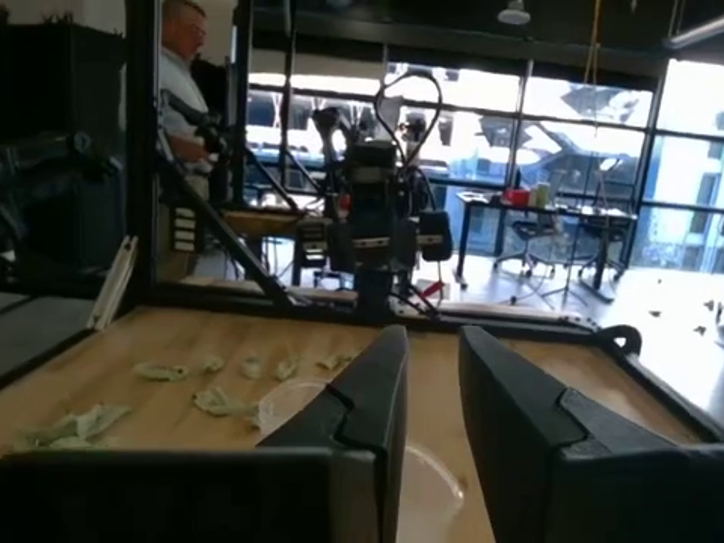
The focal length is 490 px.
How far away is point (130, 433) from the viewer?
0.448 metres

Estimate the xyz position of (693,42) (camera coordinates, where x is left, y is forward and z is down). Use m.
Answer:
(-2.949, 4.136, -2.038)

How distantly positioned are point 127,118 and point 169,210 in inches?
5.63

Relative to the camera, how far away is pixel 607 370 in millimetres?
670

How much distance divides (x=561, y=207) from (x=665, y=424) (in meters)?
4.186

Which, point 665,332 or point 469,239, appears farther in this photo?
point 469,239

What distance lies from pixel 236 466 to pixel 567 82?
5.124 meters

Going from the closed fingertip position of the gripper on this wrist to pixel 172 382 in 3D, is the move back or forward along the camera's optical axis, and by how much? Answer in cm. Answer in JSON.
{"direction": "forward", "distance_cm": 43.6}

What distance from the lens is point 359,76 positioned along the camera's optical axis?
15.253ft

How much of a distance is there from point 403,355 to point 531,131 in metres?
4.915

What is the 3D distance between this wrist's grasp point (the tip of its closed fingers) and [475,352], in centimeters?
1.7

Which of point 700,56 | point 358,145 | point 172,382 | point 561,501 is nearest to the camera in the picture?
point 561,501

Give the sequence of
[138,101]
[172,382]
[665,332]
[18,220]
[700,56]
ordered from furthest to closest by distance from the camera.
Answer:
[700,56], [665,332], [18,220], [138,101], [172,382]

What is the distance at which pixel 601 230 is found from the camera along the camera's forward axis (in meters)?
4.387

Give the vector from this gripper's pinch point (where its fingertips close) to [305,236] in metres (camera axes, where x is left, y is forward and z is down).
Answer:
(0.085, 0.491, -0.061)

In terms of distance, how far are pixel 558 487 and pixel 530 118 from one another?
4950mm

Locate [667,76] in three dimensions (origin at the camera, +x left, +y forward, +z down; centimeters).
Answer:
(-281.9, 431.1, -180.5)

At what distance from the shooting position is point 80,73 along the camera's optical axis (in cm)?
352.0

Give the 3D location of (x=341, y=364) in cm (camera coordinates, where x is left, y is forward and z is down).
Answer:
(2.5, 62.9, 11.7)

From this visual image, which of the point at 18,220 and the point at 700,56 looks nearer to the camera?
the point at 18,220

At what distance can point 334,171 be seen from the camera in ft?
2.115

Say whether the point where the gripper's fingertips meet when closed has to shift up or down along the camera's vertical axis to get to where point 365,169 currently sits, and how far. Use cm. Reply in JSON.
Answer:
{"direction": "up", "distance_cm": 14.6}

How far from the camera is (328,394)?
0.072 metres

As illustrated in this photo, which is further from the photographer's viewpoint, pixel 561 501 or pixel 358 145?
pixel 358 145

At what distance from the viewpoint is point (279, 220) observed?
1.799 metres

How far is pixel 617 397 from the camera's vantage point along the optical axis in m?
0.590

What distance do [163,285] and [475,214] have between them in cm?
402.7
